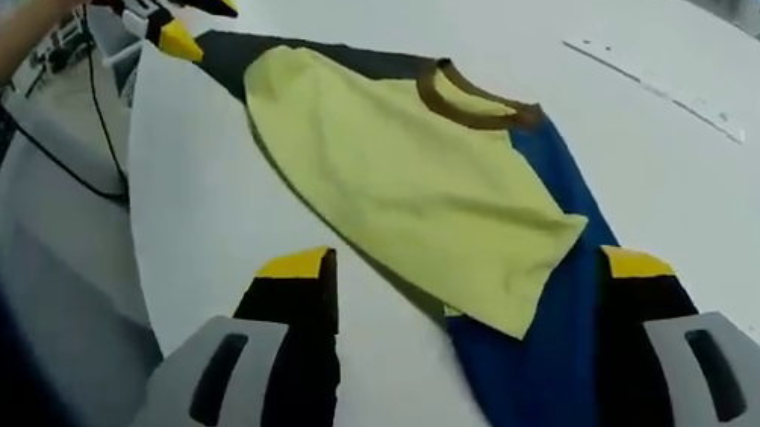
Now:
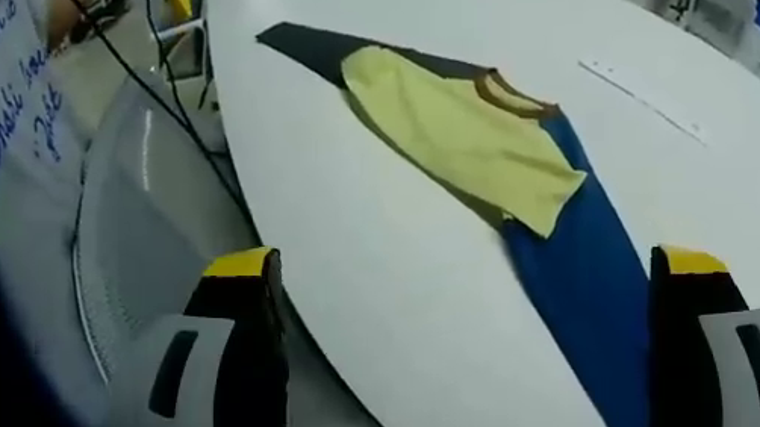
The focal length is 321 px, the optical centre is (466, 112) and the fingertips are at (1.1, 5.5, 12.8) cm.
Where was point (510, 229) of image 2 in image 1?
[459, 328]
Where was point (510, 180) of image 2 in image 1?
[460, 248]
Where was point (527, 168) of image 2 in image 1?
[489, 222]
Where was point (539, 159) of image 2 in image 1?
[508, 207]
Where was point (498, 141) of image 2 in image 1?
[444, 178]
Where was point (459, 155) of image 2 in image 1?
[381, 203]
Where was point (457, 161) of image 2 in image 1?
[376, 212]
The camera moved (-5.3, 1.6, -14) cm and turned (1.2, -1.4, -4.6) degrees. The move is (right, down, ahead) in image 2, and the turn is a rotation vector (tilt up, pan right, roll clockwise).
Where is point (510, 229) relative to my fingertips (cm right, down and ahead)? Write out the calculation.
In image 1: (459, 328)
Lens distortion: too large to triangulate
Depth ≈ 29.0 cm
Right of the camera ≈ 4.2 cm
Down from the camera ≈ 11.1 cm
Offset = (right, down, depth) - fingertips = (4.2, 11.1, 29.0) - (1.1, 5.5, 12.8) = (3.1, 5.6, 16.2) cm
Between the fingers? no
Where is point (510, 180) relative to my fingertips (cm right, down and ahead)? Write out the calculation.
In image 1: (460, 248)
Lens distortion: small
Corrected for the turn = (460, 248) rotated by (-1.2, 1.4, 4.6) degrees = (457, 255)
Shift in y = 255 - 180 = 75 px
Pixels from centre = 255 - 112 = 143 px
Depth = (focal length × move down - pixels from centre × move ahead) / shift = (321 × 1.6 - 143 × (-14)) / 75 = (513.6 - (-2002)) / 75 = 2515.6 / 75 = 33.5 cm
Right of the camera ≈ 4.8 cm
Down from the camera ≈ 7.3 cm
Offset = (right, down, depth) - fingertips = (4.8, 7.3, 33.5) - (1.1, 5.5, 12.8) = (3.7, 1.8, 20.7) cm
Between the fingers? no
